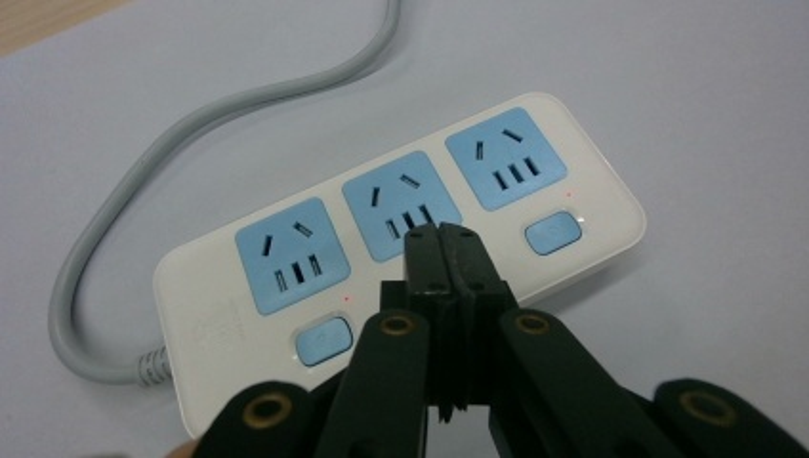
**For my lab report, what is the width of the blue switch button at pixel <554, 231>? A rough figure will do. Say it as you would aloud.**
one centimetre

